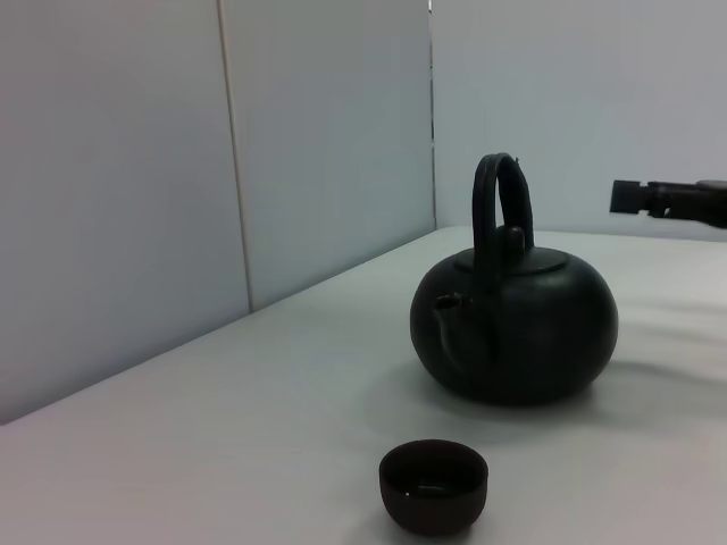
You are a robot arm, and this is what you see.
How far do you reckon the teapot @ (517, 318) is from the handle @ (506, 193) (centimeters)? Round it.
10 cm
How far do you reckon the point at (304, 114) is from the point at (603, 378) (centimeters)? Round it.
39 cm
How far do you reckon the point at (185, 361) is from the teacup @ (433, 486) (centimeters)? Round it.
27 cm
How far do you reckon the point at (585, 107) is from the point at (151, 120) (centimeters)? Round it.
52 cm
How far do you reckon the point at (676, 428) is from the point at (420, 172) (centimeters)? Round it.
56 cm
